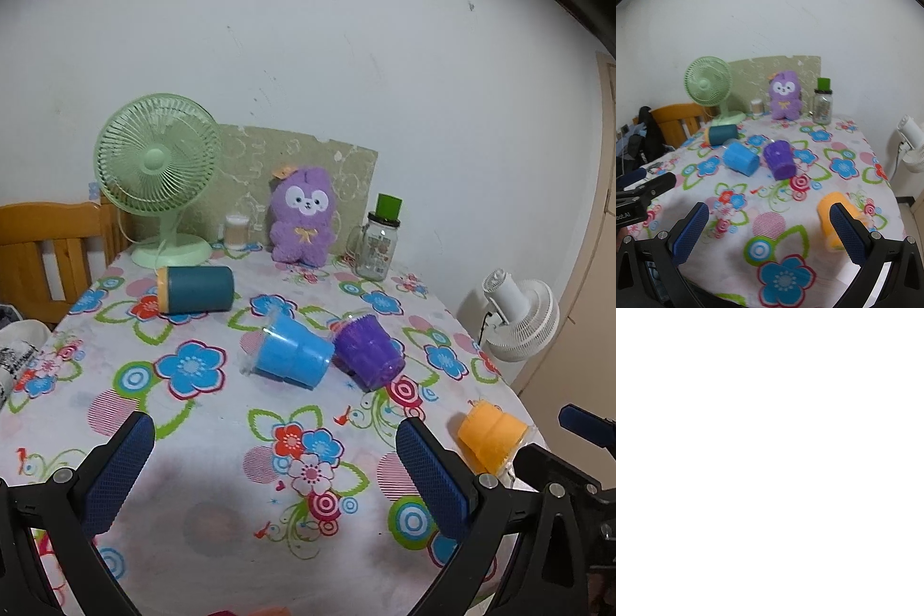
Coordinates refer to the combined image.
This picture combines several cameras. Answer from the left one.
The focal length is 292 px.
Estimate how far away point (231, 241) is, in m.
0.641
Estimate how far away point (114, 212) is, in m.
0.559
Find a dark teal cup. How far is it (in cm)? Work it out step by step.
Pixel: (198, 289)
Edge pixels: (194, 265), (197, 313)
Span in the image = √((197 − 194)² + (313 − 265)²) = 48 px
Actual span ≈ 6.8 cm
Distance = focal length × actual span ÷ span in the image = 292 × 6.8 ÷ 48 = 41.4 cm
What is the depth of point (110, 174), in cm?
37.7
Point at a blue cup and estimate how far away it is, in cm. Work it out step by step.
Pixel: (292, 354)
Edge pixels: (263, 336), (331, 360)
Span in the image = √((331 − 263)² + (360 − 336)²) = 72 px
Actual span ≈ 7.5 cm
Distance = focal length × actual span ÷ span in the image = 292 × 7.5 ÷ 72 = 30.4 cm
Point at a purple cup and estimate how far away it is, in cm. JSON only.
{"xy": [368, 351], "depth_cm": 31.3}
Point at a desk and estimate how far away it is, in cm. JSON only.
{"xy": [223, 450], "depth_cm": 24.6}
